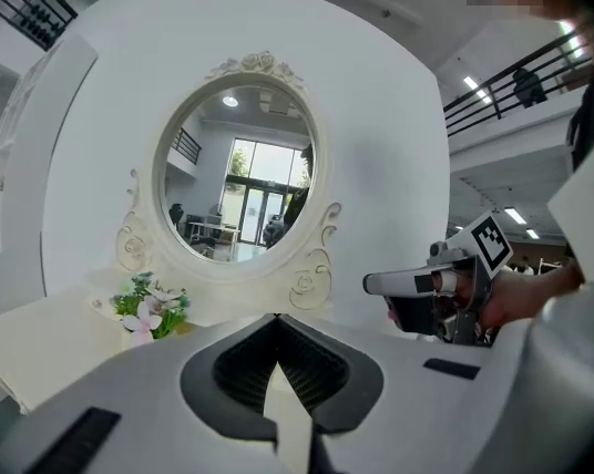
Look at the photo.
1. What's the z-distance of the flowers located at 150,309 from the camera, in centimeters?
Approx. 20.4 centimeters.
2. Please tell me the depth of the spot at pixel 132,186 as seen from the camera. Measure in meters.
Approx. 0.341 meters.
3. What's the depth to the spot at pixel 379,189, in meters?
Approx. 0.516 meters.
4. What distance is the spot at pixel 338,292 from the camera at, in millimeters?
Approx. 518 millimeters.
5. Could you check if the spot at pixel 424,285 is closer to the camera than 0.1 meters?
Nope.
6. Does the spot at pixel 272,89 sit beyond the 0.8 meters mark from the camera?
Nope.
